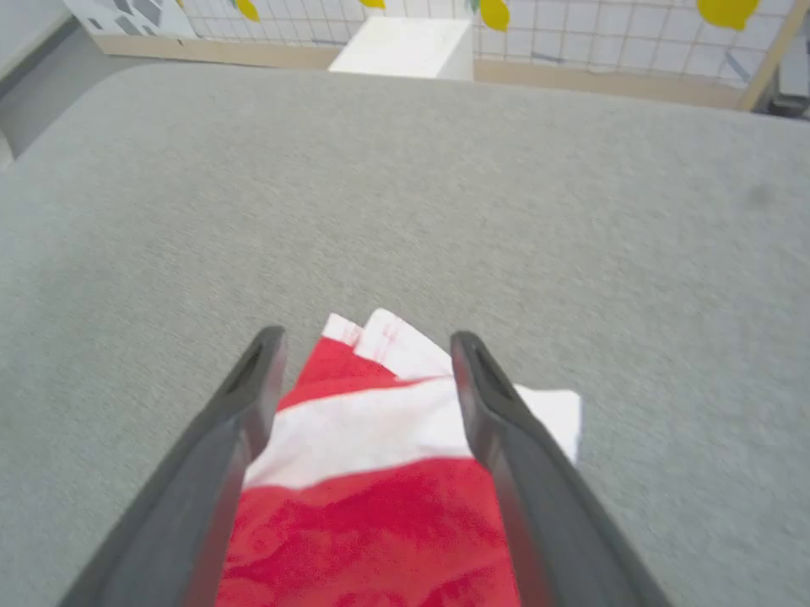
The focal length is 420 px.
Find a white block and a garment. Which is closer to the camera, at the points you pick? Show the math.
White block: at (410, 47), depth ≈ 74.6 cm
Garment: at (369, 521), depth ≈ 18.1 cm
Comparison: 18.1 < 74.6
Closer: garment
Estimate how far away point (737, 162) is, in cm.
24.0
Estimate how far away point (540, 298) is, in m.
0.22
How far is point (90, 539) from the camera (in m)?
0.23
